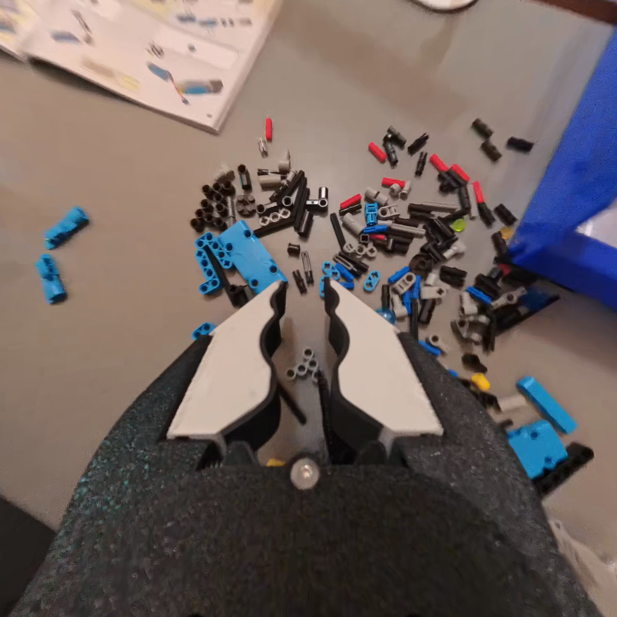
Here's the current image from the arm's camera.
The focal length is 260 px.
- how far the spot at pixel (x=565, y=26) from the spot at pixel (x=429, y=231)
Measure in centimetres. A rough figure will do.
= 19
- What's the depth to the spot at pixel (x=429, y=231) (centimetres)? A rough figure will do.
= 18
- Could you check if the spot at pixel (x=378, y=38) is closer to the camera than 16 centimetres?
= no
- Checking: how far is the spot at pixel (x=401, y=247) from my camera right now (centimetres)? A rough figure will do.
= 18
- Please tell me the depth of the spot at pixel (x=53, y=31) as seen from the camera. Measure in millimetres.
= 204
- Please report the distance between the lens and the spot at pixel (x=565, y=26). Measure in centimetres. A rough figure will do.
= 19
